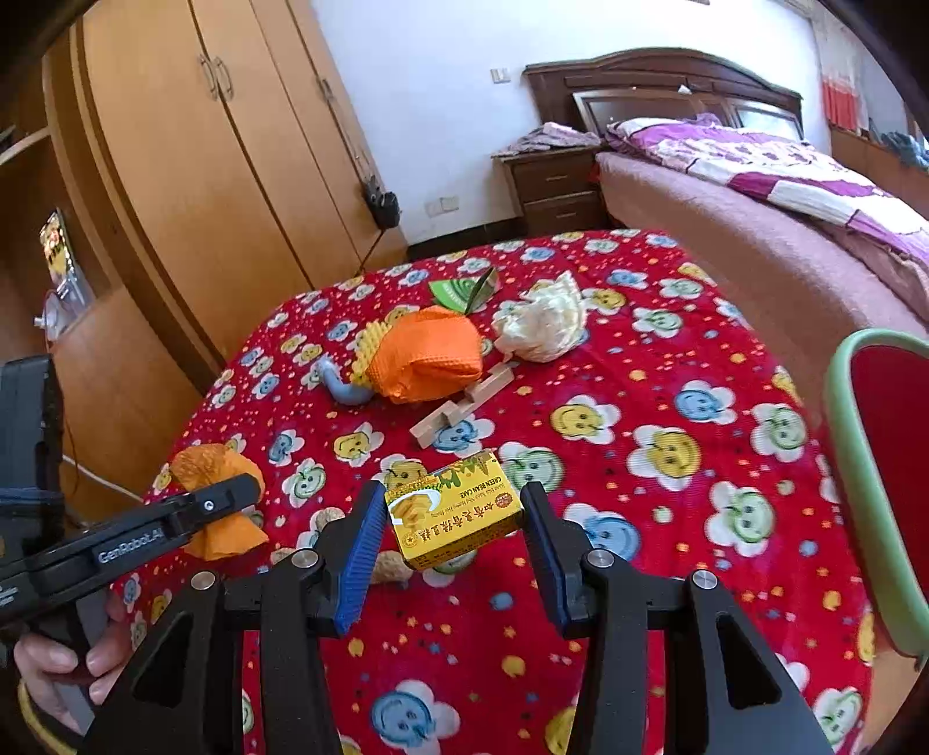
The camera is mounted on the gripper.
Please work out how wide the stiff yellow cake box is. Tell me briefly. It's about 40 mm across.
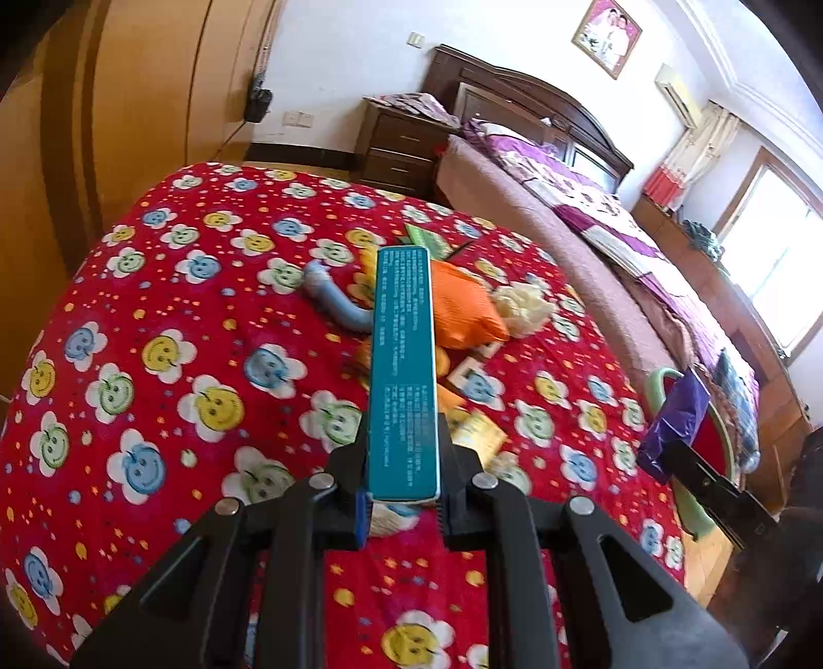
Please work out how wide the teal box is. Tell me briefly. It's about 19 mm across.
